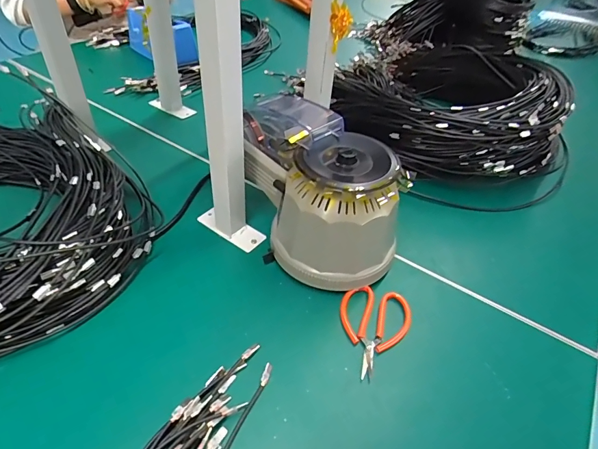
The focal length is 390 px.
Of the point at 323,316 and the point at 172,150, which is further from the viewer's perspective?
the point at 172,150

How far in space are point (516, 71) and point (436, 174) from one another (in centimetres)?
31.8

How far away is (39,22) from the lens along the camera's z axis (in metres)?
0.542

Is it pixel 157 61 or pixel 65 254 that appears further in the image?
pixel 157 61

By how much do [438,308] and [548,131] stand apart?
14.50 inches

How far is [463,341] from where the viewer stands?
442 millimetres

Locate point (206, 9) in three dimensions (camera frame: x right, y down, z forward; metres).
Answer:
(-0.082, -0.189, 0.345)

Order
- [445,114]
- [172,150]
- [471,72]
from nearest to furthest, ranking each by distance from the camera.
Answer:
[445,114]
[172,150]
[471,72]

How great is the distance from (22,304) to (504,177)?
0.696 metres

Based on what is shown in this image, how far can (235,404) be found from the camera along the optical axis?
0.372m

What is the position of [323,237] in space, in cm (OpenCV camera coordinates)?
(2.8, 1.5, 43.1)

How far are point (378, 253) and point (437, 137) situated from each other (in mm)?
247

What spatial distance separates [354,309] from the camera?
46.0 cm

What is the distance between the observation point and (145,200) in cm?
56.0

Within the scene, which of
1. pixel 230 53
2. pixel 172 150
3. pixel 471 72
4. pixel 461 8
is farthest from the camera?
pixel 461 8

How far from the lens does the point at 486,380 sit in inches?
16.33

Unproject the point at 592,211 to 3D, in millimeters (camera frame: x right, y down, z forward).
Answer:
(521, -23, 694)

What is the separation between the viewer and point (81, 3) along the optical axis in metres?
1.014

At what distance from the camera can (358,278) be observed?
18.49 inches

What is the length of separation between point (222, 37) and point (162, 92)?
0.464 meters

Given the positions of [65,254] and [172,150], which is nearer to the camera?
[65,254]

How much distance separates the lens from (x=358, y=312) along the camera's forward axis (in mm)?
457

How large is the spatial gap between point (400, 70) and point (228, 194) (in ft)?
2.287
